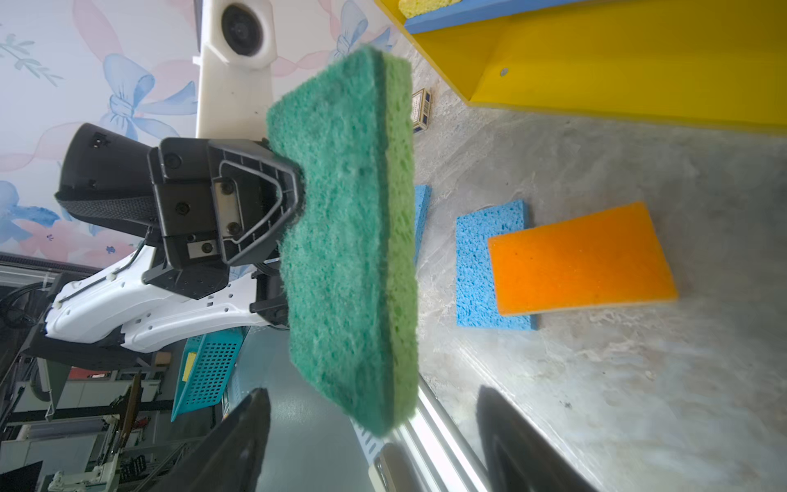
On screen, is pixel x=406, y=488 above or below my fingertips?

below

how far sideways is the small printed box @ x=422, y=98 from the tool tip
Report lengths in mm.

82 mm to the right

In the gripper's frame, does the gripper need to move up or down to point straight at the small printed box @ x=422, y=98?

up

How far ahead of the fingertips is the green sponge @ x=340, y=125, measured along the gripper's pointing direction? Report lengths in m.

0.029 m

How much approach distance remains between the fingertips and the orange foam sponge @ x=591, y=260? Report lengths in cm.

12.4 cm

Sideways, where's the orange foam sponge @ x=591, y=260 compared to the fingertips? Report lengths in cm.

17.5 cm to the right

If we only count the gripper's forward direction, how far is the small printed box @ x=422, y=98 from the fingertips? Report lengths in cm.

41.6 cm

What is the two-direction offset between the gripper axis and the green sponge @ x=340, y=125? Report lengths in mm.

8 mm to the left and 80 mm up

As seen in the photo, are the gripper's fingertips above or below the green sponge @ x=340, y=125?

below

